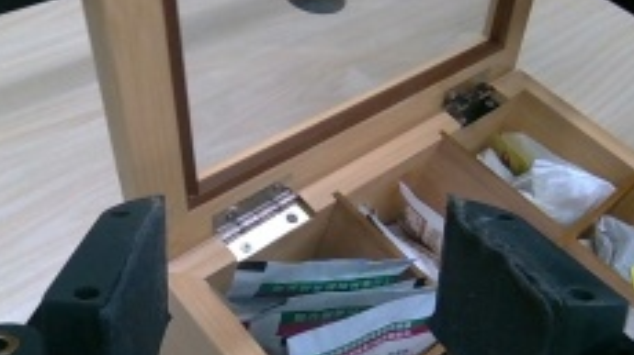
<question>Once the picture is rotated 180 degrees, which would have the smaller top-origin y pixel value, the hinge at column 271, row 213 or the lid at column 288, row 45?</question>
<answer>the hinge</answer>
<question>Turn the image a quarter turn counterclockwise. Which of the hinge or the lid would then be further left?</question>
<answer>the lid</answer>
